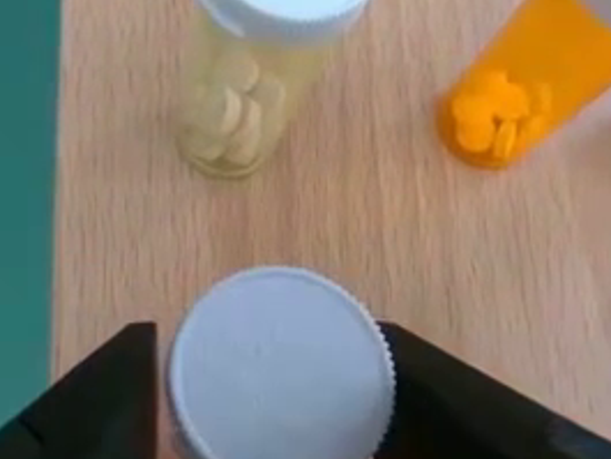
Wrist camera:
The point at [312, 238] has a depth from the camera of 16 cm.
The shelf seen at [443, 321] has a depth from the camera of 16 cm.
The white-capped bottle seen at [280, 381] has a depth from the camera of 9 cm.
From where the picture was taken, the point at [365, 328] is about 9 cm away.
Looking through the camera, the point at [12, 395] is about 27 cm away.
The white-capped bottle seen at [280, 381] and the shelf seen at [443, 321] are 8 cm apart.
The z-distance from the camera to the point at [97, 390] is 8 cm.
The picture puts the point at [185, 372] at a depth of 9 cm.
